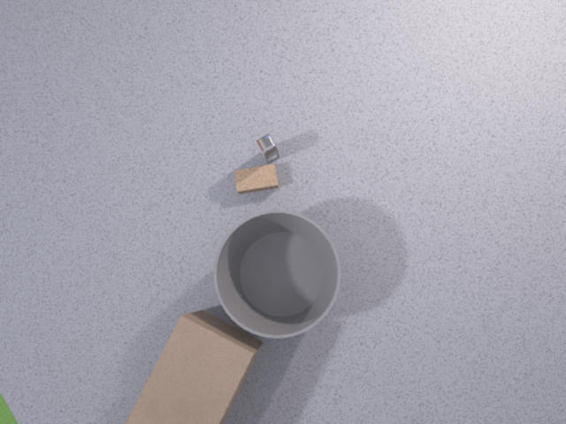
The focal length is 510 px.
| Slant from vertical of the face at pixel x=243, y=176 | 90 degrees |
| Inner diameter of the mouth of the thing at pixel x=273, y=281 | 0.134 meters |
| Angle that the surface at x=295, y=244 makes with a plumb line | 90 degrees |
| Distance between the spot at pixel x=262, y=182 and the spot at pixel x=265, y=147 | 0.050 meters |
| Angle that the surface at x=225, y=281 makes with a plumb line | 10 degrees |
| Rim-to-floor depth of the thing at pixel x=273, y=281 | 0.076 meters |
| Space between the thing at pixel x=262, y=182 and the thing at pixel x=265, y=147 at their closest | 0.006 meters |
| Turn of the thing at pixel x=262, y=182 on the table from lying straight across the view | 9 degrees |
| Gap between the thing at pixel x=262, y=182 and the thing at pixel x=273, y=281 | 0.047 meters |
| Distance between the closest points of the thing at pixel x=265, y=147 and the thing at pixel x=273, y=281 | 0.074 meters |
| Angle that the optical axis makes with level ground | 82 degrees |
